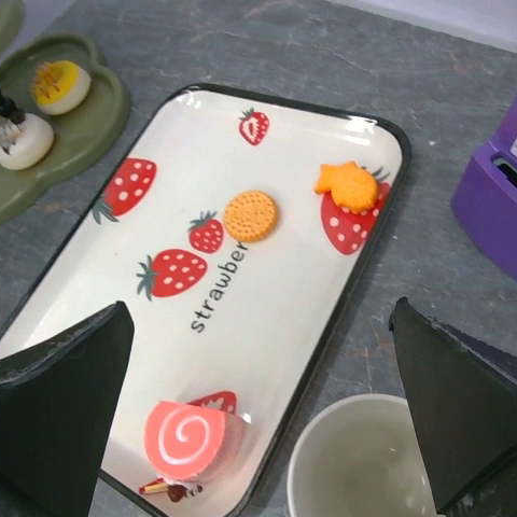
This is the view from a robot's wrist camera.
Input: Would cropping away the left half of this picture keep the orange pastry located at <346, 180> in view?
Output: yes
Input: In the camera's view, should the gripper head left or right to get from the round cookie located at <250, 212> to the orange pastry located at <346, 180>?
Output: right
